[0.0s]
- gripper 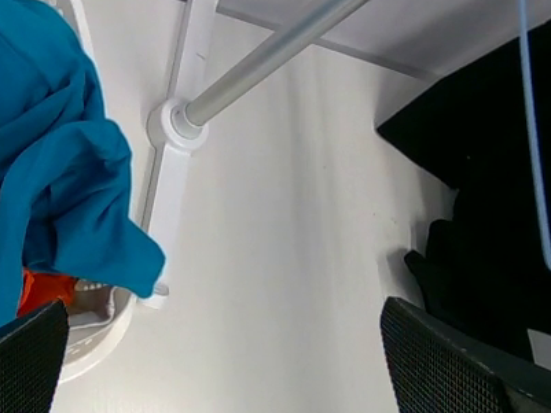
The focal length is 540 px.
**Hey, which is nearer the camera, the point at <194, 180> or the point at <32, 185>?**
The point at <32, 185>.

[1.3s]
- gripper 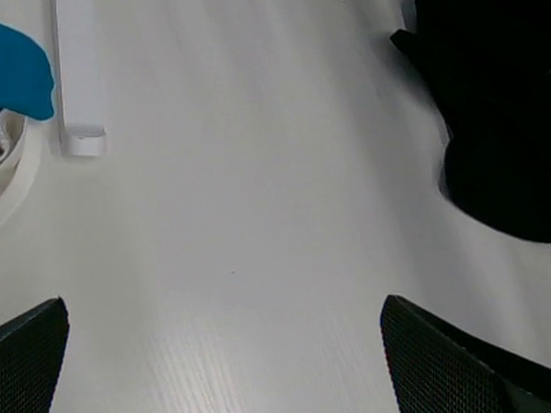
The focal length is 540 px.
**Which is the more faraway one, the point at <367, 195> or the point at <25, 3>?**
The point at <367, 195>.

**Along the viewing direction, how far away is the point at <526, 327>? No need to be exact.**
22 in.

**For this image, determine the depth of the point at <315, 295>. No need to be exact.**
18 in.

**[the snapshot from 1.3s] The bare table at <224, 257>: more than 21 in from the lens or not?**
No.

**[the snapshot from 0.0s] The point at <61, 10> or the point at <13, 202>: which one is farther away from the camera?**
The point at <61, 10>.

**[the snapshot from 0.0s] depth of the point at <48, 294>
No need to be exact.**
14 in.

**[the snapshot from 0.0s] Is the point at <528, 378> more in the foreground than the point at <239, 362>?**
Yes.

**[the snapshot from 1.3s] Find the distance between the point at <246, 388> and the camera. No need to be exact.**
15 in.

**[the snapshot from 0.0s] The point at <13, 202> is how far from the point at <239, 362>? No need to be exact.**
12 in.

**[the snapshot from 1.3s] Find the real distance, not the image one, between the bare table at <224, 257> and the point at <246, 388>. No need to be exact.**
4 in.

